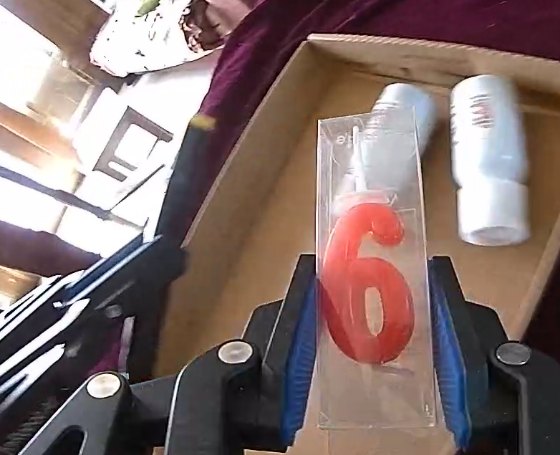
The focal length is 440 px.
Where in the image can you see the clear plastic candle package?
[372, 285]

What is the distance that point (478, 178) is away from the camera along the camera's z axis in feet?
0.55

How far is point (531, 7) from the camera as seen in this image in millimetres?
203

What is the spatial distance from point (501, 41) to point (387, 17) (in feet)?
0.31

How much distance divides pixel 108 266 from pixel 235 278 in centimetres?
11.7

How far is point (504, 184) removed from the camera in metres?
0.16

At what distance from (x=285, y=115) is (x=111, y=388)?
23.6 centimetres

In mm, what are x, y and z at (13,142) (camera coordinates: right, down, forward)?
(-1745, -452, 2438)

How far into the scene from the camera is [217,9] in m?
1.36

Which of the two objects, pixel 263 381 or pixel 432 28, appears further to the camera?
pixel 432 28

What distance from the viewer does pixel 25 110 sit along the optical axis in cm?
255.5

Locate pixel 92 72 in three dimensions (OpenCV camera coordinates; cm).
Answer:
(-133.7, -99.6, 272.4)

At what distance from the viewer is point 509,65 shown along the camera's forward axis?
0.547ft

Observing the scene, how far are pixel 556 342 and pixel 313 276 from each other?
11.9 cm

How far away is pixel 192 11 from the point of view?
1393mm

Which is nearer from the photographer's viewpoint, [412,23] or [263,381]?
[263,381]

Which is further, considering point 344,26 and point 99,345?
point 344,26

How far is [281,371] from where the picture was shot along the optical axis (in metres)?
0.08
